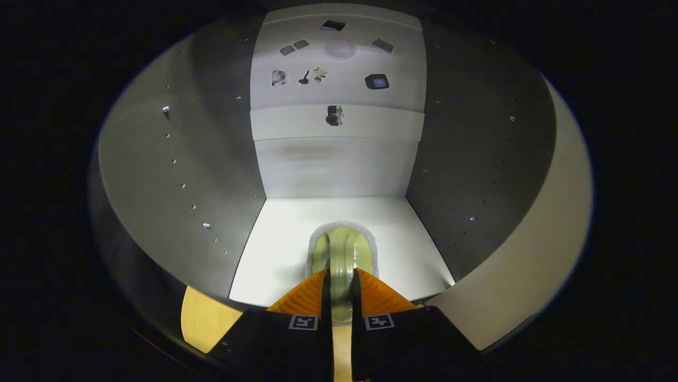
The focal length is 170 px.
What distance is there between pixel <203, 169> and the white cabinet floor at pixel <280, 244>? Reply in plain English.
I'd say 7 in.

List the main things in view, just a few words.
Gripper jaws, greenish object, white panels, dark side walls

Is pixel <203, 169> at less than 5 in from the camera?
no

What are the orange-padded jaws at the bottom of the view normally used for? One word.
Gripping

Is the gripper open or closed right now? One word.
Closed

